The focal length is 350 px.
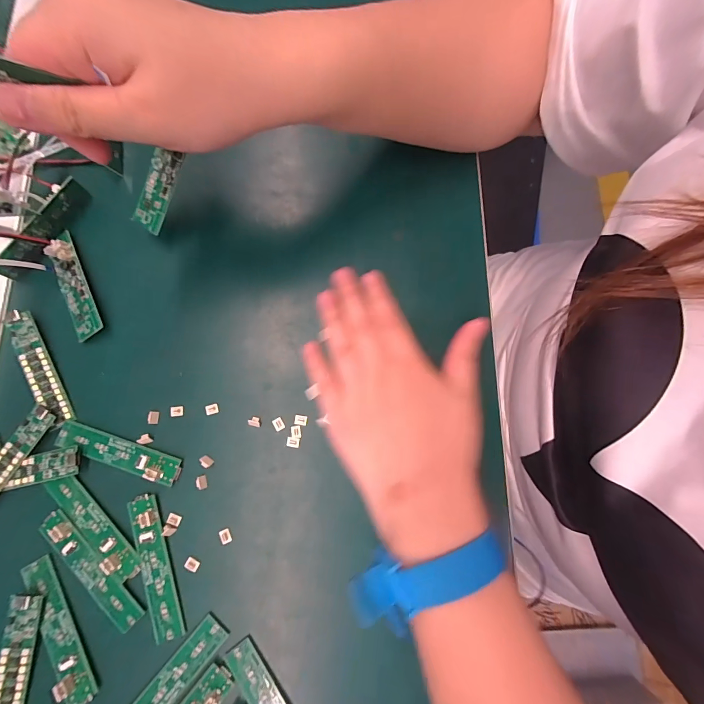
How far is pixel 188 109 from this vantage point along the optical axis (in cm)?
14.7

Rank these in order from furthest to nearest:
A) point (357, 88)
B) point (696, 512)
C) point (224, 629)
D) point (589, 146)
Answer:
point (589, 146) > point (224, 629) > point (357, 88) > point (696, 512)

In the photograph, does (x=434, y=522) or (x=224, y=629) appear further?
(x=224, y=629)

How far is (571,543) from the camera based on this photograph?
0.233m

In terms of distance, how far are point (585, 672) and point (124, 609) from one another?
0.653 metres

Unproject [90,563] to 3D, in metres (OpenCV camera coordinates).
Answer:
(-0.158, 0.128, 0.209)

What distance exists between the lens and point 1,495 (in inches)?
8.48

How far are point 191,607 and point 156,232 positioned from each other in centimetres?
24.4

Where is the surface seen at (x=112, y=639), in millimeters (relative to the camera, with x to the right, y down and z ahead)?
(-142, 170, 204)

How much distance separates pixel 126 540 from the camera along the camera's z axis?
21.2cm

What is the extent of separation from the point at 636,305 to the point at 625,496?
0.089 m

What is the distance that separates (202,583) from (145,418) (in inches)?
4.29

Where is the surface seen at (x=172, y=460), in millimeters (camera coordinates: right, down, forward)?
(-116, 70, 224)

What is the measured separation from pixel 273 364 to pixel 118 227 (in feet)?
0.517

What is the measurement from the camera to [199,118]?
15.1cm

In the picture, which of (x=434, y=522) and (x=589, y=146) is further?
(x=589, y=146)

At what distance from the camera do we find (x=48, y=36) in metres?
0.128

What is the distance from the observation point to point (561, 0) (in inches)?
8.10

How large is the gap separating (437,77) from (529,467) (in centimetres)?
26.9

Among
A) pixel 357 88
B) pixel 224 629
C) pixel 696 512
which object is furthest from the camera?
pixel 224 629

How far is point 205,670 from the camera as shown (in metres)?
0.200

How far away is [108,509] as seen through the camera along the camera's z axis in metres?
0.217

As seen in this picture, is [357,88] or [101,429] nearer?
[357,88]
